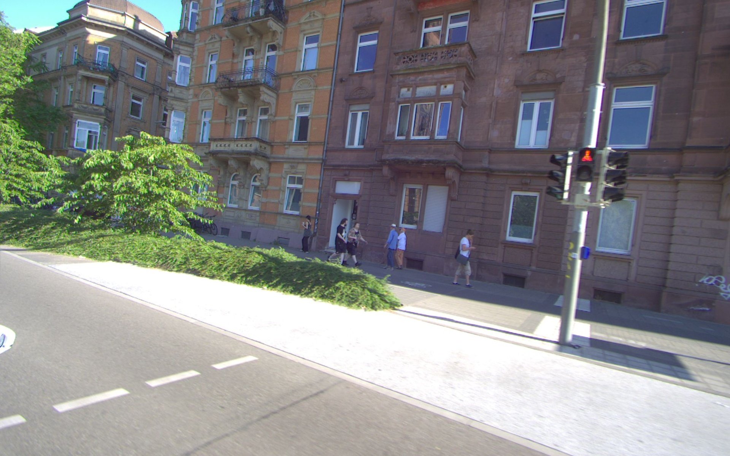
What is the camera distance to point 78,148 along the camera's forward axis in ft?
105

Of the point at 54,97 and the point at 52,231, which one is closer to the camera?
the point at 52,231

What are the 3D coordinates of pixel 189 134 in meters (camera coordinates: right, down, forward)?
(-11.52, -6.53, 24.47)

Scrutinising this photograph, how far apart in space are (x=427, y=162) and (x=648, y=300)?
339 inches

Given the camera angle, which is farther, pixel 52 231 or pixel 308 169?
pixel 308 169

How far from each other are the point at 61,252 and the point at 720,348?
50.5ft

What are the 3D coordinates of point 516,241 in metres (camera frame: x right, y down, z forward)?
(5.79, 0.11, 14.44)

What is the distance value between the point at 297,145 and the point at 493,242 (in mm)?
11143

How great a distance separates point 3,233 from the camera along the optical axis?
1046 centimetres

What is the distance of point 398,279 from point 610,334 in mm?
6196

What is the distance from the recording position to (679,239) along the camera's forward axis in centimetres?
1161

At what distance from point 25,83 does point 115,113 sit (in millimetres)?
6078

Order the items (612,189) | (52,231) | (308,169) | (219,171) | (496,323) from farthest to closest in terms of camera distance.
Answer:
1. (219,171)
2. (308,169)
3. (52,231)
4. (496,323)
5. (612,189)

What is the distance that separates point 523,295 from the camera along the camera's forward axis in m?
12.3

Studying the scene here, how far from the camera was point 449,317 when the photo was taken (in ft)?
24.9

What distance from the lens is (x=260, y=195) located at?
2499 cm

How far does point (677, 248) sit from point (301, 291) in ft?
38.2

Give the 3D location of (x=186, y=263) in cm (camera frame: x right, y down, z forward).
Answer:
(-437, 58, 908)

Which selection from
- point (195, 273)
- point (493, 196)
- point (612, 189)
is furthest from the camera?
point (493, 196)

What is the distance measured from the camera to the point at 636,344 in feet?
23.7

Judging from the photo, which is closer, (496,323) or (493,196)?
(496,323)

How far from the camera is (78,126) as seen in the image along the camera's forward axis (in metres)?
31.9

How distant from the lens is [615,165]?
5974 mm
